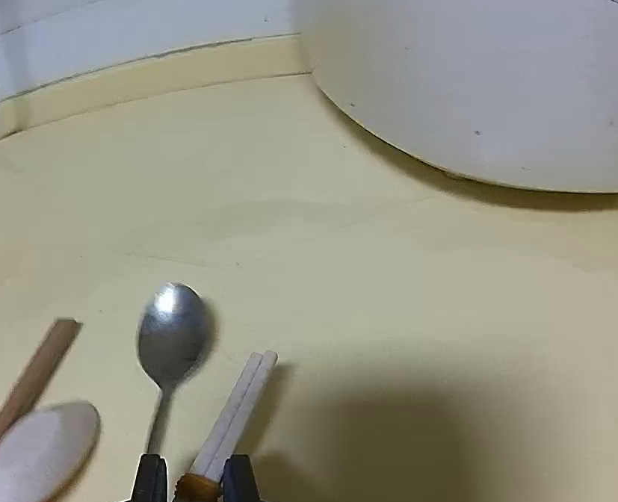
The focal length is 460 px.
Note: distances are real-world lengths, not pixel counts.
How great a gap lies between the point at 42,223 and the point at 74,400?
16.3 cm

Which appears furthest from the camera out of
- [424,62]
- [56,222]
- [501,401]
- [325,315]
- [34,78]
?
[34,78]

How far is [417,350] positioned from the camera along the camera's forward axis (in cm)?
17.3

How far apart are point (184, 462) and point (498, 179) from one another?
0.674ft

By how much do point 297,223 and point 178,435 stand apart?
5.23 inches

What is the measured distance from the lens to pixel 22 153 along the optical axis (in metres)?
0.390

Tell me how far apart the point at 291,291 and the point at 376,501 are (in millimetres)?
101

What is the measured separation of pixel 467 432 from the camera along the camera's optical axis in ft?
0.471

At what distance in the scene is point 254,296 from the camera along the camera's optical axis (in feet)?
0.657

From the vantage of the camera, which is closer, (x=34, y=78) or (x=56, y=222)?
(x=56, y=222)

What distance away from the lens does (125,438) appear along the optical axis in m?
0.142

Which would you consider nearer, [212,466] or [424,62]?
[212,466]

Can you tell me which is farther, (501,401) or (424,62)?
(424,62)

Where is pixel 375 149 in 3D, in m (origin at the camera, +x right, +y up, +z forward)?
(0.049, 0.072, 0.317)

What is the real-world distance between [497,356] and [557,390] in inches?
1.14

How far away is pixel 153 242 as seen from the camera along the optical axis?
23.8 cm

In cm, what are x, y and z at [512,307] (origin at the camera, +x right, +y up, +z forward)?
(9.2, -2.0, 19.1)

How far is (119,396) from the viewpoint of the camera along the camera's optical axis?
0.515 feet

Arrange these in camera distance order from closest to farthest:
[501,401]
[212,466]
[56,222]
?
[212,466] → [501,401] → [56,222]

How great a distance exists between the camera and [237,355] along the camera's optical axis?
6.83 inches

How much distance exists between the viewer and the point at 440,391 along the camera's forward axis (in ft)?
0.517

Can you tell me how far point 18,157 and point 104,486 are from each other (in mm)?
376

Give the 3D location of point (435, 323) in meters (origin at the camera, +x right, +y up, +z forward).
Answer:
(0.053, -0.027, 0.184)
